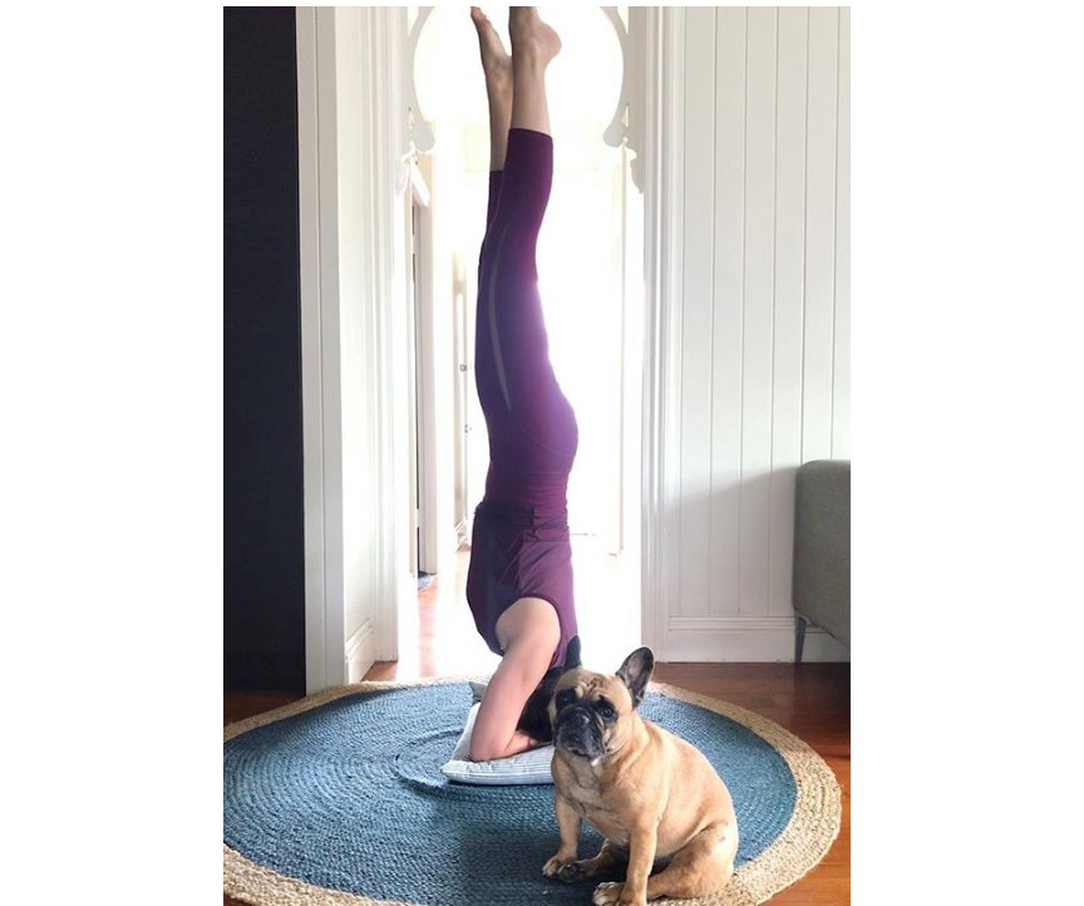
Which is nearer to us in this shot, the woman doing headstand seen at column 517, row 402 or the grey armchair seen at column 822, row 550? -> the woman doing headstand
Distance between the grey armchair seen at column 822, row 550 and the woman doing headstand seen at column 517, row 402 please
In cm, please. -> 140.9 cm
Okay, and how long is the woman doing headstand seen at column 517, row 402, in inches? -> 62.1 in
